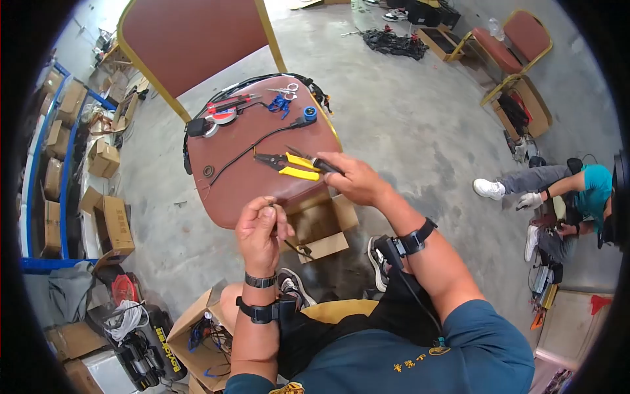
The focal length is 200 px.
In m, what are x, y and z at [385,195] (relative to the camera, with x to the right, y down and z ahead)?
(0.109, -0.009, 0.324)

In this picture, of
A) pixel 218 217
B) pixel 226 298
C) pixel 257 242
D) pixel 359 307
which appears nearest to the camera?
pixel 257 242

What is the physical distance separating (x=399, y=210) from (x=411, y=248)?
0.233 ft

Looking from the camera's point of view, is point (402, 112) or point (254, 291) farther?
point (402, 112)

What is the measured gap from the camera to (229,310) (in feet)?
1.19

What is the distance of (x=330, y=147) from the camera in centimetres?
47.9

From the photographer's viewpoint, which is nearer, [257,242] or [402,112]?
[257,242]

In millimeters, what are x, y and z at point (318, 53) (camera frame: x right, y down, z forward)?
(-12, -948, 1049)

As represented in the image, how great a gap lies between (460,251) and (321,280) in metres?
0.72

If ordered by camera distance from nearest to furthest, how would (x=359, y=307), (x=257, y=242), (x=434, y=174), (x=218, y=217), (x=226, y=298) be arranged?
(x=257, y=242) < (x=226, y=298) < (x=218, y=217) < (x=359, y=307) < (x=434, y=174)

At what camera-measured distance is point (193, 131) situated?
1.468ft

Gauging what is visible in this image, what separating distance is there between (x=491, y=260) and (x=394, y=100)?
1.09 meters

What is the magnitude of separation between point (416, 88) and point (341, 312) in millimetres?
1232

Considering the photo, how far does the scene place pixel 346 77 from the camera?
39.44 inches

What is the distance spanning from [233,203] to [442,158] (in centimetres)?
101.2

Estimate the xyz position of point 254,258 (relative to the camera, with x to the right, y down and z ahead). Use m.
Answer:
(-0.103, 0.091, 0.297)

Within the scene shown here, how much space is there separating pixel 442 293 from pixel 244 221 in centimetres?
35.8

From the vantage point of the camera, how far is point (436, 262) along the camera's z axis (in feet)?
0.96

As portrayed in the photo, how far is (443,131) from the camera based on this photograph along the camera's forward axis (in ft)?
3.13

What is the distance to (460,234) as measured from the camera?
85.2cm

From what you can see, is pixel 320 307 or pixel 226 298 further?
pixel 320 307

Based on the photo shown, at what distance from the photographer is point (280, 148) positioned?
0.47m

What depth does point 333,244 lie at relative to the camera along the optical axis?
74.6cm
